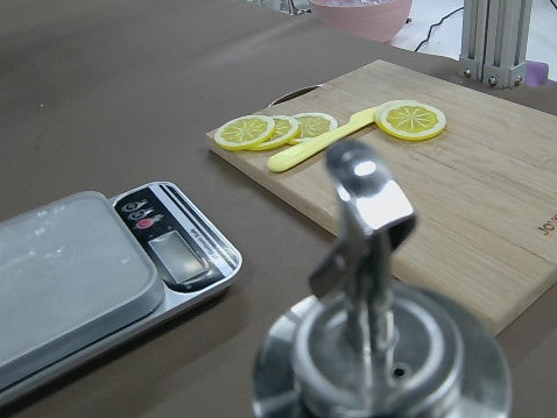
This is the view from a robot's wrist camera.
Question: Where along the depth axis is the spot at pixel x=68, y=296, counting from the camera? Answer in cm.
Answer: Approximately 32.8 centimetres.

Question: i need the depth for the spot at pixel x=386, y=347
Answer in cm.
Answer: Approximately 10.2 centimetres.

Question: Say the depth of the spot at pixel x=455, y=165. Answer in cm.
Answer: Approximately 41.8 centimetres.

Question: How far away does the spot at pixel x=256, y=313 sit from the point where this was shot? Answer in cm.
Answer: Approximately 34.6 centimetres.

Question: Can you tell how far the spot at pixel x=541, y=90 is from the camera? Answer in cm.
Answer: Approximately 52.1 centimetres.

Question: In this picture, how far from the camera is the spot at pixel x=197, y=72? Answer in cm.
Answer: Approximately 70.1 centimetres.

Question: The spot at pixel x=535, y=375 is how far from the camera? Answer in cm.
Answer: Approximately 28.1 centimetres.

